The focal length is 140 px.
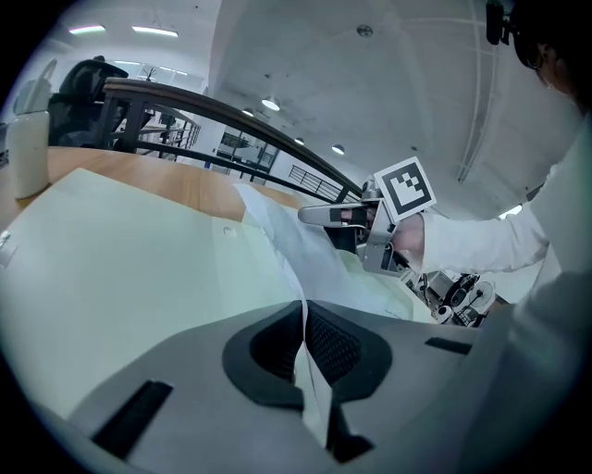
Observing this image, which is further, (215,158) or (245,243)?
(215,158)

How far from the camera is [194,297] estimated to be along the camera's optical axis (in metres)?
0.102

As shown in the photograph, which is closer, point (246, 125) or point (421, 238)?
point (421, 238)

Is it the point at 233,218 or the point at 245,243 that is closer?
the point at 245,243

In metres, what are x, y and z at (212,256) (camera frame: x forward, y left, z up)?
(0.152, 0.102, -0.028)

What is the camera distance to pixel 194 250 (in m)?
0.142

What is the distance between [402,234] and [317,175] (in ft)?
21.881

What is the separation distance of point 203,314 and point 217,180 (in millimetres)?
423

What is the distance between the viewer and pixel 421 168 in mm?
126

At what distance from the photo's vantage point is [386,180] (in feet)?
0.462

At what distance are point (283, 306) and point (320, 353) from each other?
0.137 feet

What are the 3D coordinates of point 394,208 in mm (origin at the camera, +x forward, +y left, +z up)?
(140, -111, 29)

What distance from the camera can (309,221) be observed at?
0.213m

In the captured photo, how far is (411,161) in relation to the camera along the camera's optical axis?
130mm

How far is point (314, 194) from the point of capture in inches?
40.24

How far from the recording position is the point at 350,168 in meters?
5.749

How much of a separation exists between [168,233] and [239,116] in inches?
23.71

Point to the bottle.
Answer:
(26, 139)
